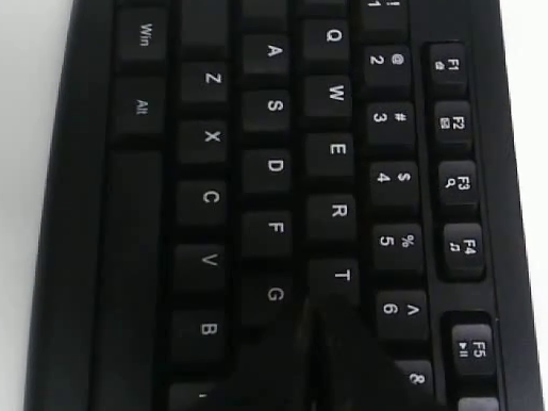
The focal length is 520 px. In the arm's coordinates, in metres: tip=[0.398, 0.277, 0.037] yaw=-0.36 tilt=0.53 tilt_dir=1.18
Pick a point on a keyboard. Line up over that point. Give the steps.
Keyboard: at (270, 144)
Going straight down, the gripper lands at: (310, 350)
Error right in the picture ≈ -0.013 m
Error up in the picture ≈ 0.061 m
Picture right, in the arm's axes = (cos(yaw), sin(yaw)) = (cos(-0.36), sin(-0.36)) = (0.936, -0.352)
Picture up, in the arm's axes = (-sin(yaw), cos(yaw)) = (0.352, 0.936)
Move = error right × picture right + error up × picture up = -0.013 × (0.936, -0.352) + 0.061 × (0.352, 0.936) = (0.009, 0.062) m
Goal = tip + move = (0.398, 0.277) + (0.009, 0.062) = (0.407, 0.339) m
Distance to move = √(0.009² + 0.062²) = 0.063 m
Lined up before the move (within 0.02 m)? 0.063 ≥ 0.02, so no
